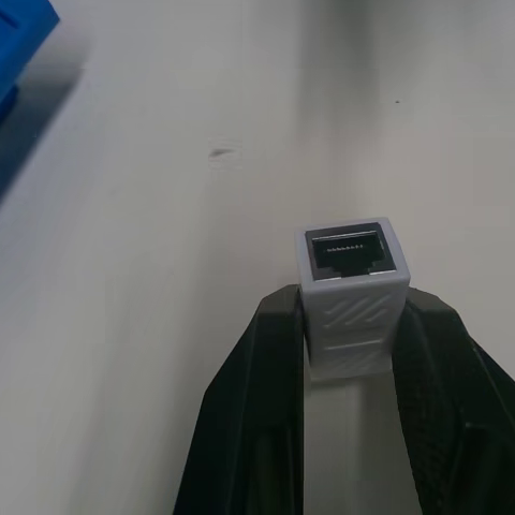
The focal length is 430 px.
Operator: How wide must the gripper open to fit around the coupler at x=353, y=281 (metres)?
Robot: About 0.020m.
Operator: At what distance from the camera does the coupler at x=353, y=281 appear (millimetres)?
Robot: About 80mm.
